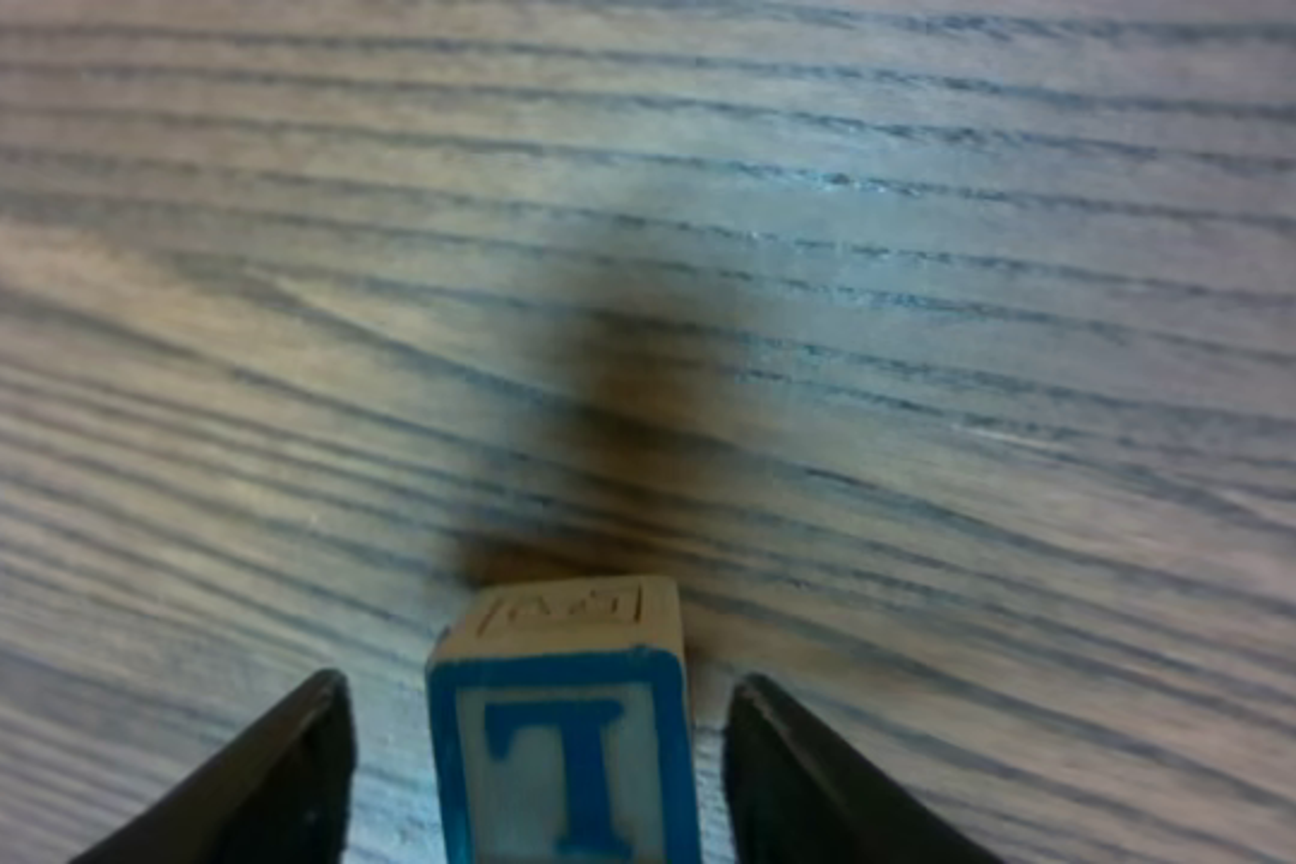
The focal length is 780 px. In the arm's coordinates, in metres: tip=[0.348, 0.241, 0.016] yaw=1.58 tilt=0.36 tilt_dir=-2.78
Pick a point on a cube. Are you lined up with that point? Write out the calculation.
Cube: pixel (555, 673)
Spot straight below the gripper: (533, 714)
Error right in the image ≈ 0.003 m
Error up in the image ≈ 0.008 m
Image right, in the arm's axes = (cos(yaw), sin(yaw)) = (cos(1.58), sin(1.58)) = (-0.009, 1.000)
Image up, in the arm's axes = (-sin(yaw), cos(yaw)) = (-1.000, -0.009)
Move = error right × image right + error up × image up = 0.003 × (-0.009, 1.000) + 0.008 × (-1.000, -0.009) = (-0.008, 0.003) m
Target = tip + move = (0.348, 0.241) + (-0.008, 0.003) = (0.340, 0.244) m
Distance to move = √((-0.008)² + 0.003²) = 0.009 m
Lined up (within 0.02 m)? 0.009 < 0.02, so yes
